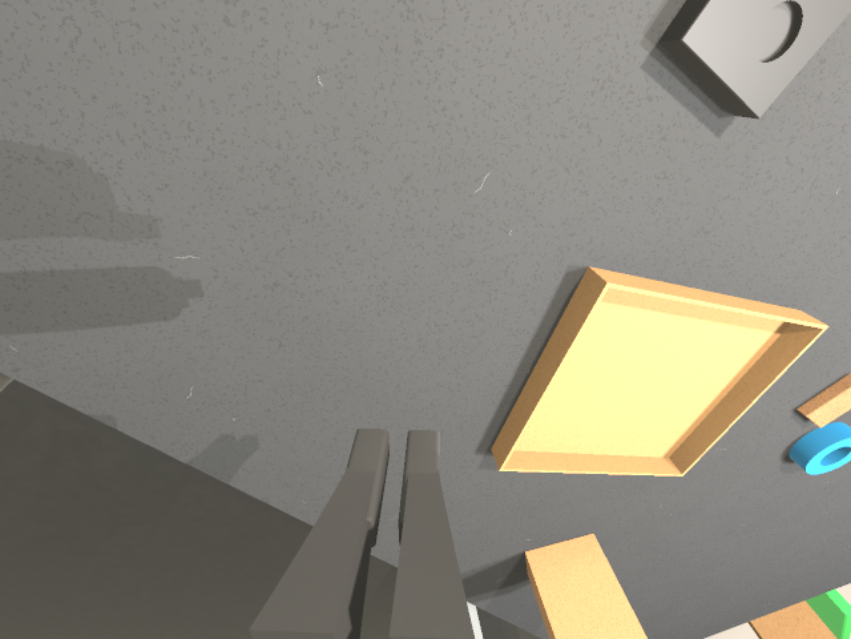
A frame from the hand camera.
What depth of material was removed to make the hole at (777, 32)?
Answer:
around 0.4cm
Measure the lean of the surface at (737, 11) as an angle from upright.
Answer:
around 90 deg
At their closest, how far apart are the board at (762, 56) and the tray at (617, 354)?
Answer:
around 9.8cm
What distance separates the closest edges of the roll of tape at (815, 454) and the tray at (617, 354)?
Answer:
around 15.5cm
